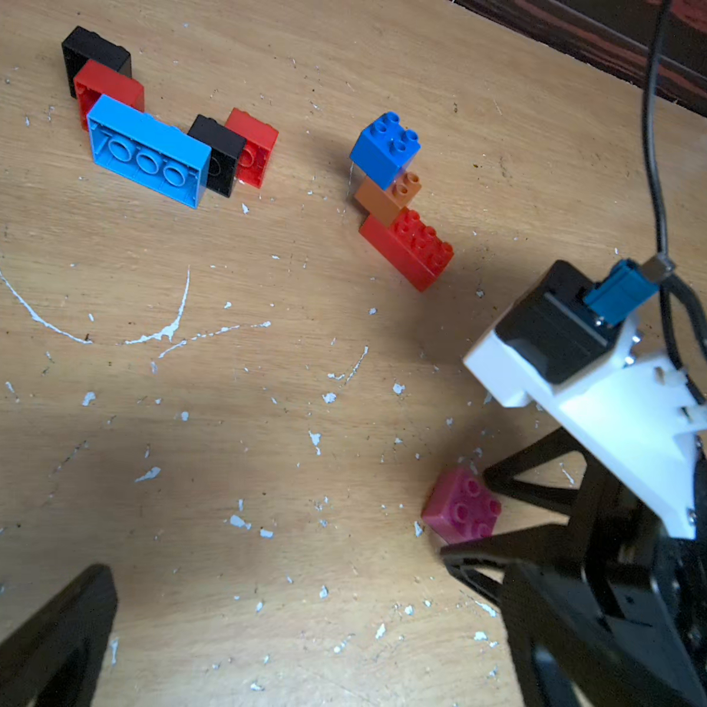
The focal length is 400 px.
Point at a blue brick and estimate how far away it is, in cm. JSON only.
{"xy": [141, 148], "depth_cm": 22.9}
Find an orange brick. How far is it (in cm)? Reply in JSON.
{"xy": [385, 202], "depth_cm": 26.4}
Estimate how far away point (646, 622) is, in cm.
12.9
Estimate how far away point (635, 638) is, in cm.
13.2
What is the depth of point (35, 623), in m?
0.073
